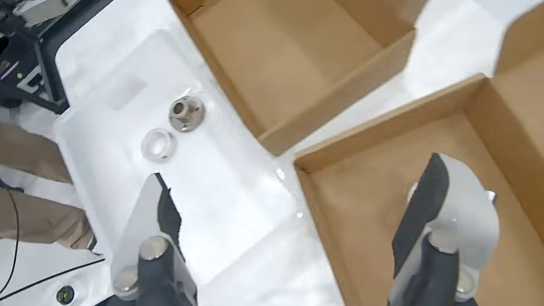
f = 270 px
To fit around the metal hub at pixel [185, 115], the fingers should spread 5.0 centimetres.
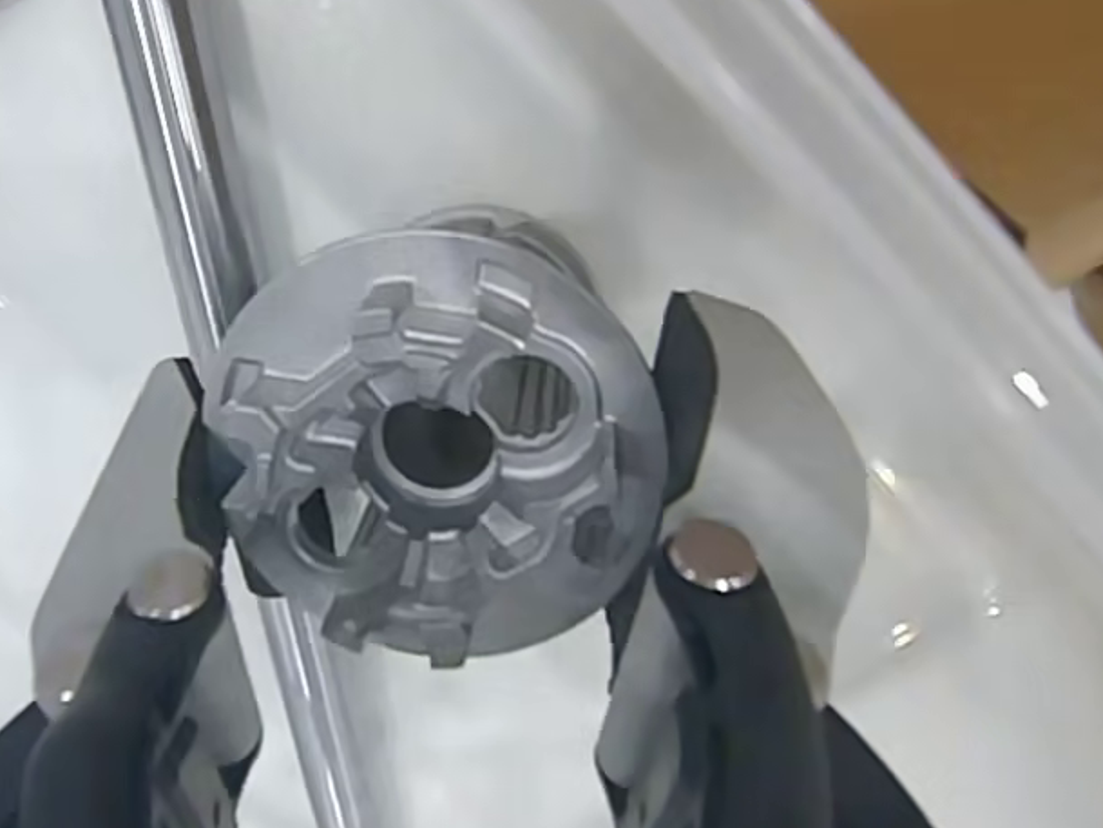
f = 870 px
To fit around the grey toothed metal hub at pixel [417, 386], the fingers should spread 5.4 centimetres.
